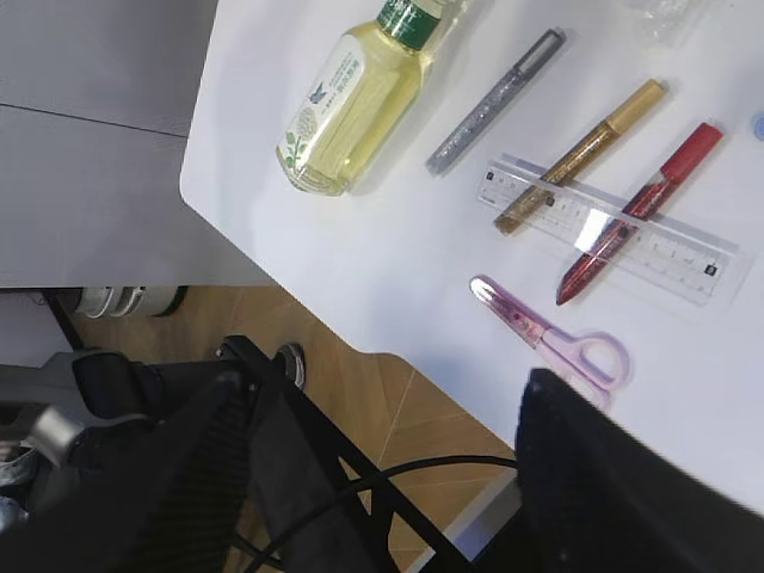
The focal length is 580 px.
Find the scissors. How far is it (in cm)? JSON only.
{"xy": [566, 352], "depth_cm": 37.4}
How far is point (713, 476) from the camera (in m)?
0.316
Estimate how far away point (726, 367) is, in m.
0.312
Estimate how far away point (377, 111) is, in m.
0.466
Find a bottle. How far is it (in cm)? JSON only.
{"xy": [370, 82], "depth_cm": 44.0}
